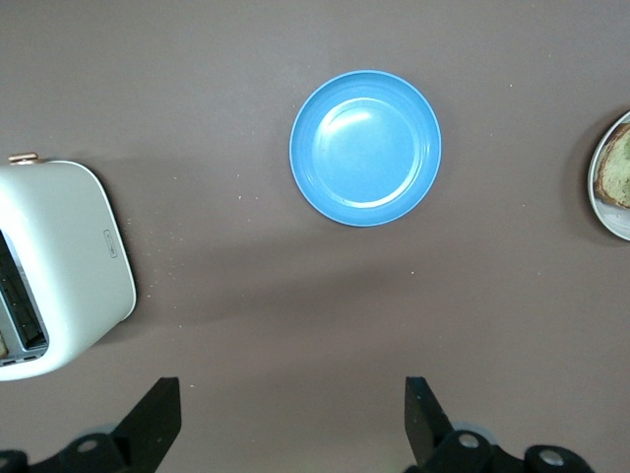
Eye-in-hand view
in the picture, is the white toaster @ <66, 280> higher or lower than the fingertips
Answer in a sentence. The white toaster @ <66, 280> is higher in the picture.
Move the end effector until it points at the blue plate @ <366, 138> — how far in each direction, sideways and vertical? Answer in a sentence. The sideways and vertical offset from the gripper's axis to the blue plate @ <366, 138> is 7.4 centimeters to the right and 16.7 centimeters up.
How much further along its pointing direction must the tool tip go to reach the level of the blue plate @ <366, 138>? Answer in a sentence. The axial distance from the jaws to the blue plate @ <366, 138> is 35.7 centimeters.
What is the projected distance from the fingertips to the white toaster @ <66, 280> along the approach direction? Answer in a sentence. The forward distance from the fingertips along the gripper's axis to the white toaster @ <66, 280> is 23.3 centimeters.
